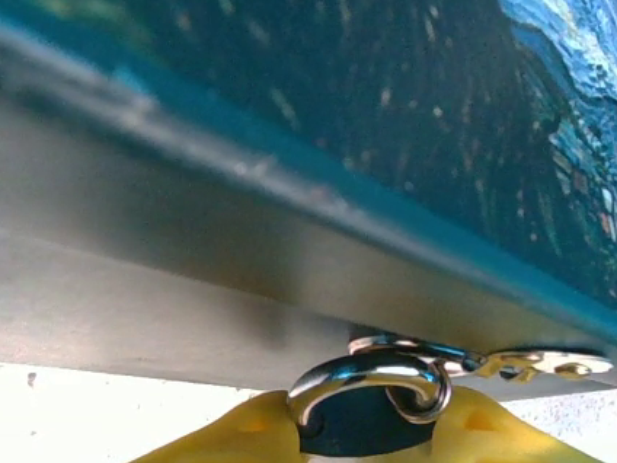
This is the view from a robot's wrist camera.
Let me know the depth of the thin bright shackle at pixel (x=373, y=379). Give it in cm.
7.8 centimetres

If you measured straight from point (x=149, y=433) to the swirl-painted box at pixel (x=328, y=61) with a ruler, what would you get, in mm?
128 millimetres

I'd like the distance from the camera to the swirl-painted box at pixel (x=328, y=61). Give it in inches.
1.9 inches

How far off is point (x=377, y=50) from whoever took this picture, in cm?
5.3 centimetres

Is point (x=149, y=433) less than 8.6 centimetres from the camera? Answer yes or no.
No

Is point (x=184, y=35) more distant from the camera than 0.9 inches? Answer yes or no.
Yes

